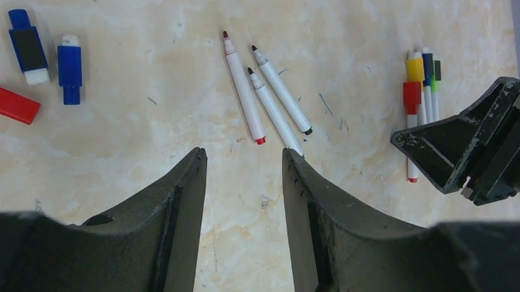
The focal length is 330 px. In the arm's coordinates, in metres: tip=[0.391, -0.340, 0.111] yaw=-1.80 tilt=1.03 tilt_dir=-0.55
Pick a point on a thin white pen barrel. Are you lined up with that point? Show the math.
Thin white pen barrel: pixel (239, 75)
Spot straight below the gripper: (180, 151)
Error right in the picture ≈ 0.041 m
Error up in the picture ≈ 0.057 m
Picture right, in the arm's axes = (cos(yaw), sin(yaw)) = (cos(-1.80), sin(-1.80)) = (-0.227, -0.974)
Picture up, in the arm's axes = (-sin(yaw), cos(yaw)) = (0.974, -0.227)
Move = error right × picture right + error up × picture up = 0.041 × (-0.227, -0.974) + 0.057 × (0.974, -0.227) = (0.046, -0.053) m
Target = tip + move = (0.391, -0.340) + (0.046, -0.053) = (0.437, -0.393) m
Distance to move = √(0.046² + (-0.053)²) = 0.070 m
Lined up (within 0.02 m)? 0.070 ≥ 0.02, so no
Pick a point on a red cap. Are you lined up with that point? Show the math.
Red cap: pixel (412, 86)
Spot straight below the gripper: (180, 151)
Error right in the picture ≈ 0.242 m
Error up in the picture ≈ 0.065 m
Picture right, in the arm's axes = (cos(yaw), sin(yaw)) = (cos(-1.80), sin(-1.80)) = (-0.227, -0.974)
Picture up, in the arm's axes = (-sin(yaw), cos(yaw)) = (0.974, -0.227)
Move = error right × picture right + error up × picture up = 0.242 × (-0.227, -0.974) + 0.065 × (0.974, -0.227) = (0.008, -0.250) m
Target = tip + move = (0.391, -0.340) + (0.008, -0.250) = (0.399, -0.590) m
Distance to move = √(0.008² + (-0.250)²) = 0.250 m
Lined up (within 0.02 m)? 0.250 ≥ 0.02, so no
